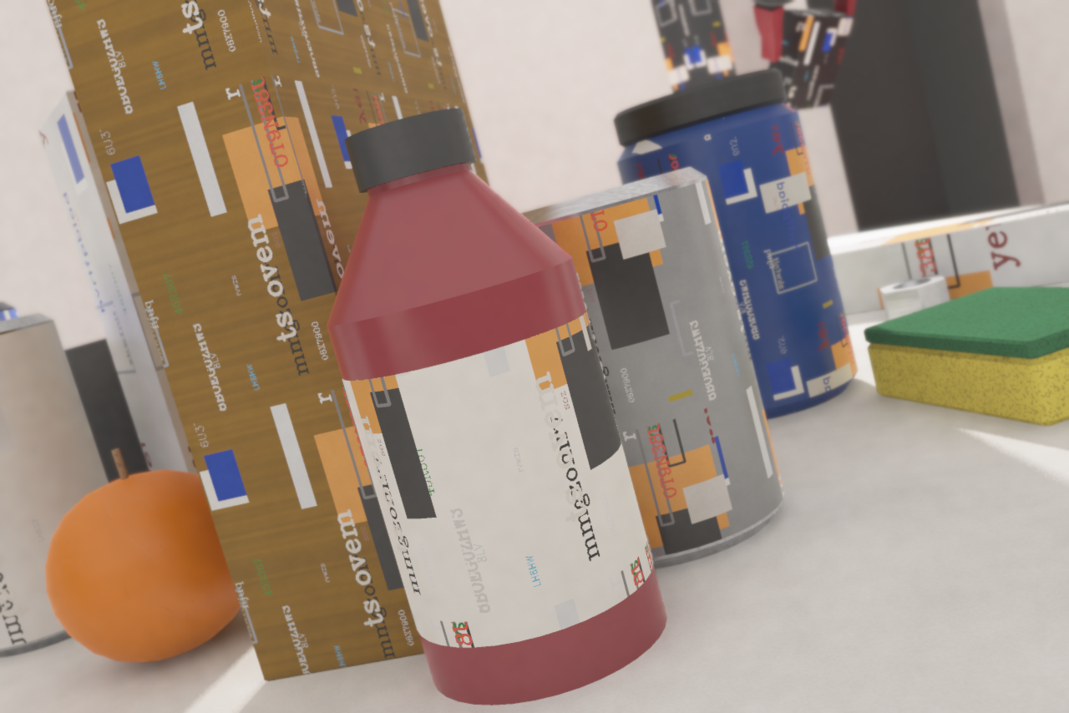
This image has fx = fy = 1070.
**Question:** Please report the distance between the lens and the sponge at (980, 354). (Unit: cm) Tell me briefly.
**Answer:** 36 centimeters.

**Question:** Please report the distance between the lens and the box at (811, 55). (Unit: cm) Tell me briefly.
**Answer:** 92 centimeters.

**Question:** Please report the distance between the lens and the surface at (593, 341). (Unit: cm) Tell me briefly.
**Answer:** 26 centimeters.

**Question:** Please report the distance between the lens and the bottle at (487, 427). (Unit: cm) Tell me briefly.
**Answer:** 24 centimeters.

**Question:** Please report the distance between the lens and the nut at (914, 295). (Unit: cm) Tell me briefly.
**Answer:** 57 centimeters.

**Question:** Please report the distance between the lens and the surface at (32, 636). (Unit: cm) Tell me briefly.
**Answer:** 40 centimeters.

**Question:** In terms of distance to the camera, which is greater: the surface at (131, 184) or the surface at (138, 410)? Tell me briefly.
**Answer:** The surface at (138, 410) is farther.

**Question:** what is distance between the surface at (131, 184) and the bottle at (487, 427)
(Unit: cm) Tell me briefly.
**Answer:** Looks like 12 centimeters.

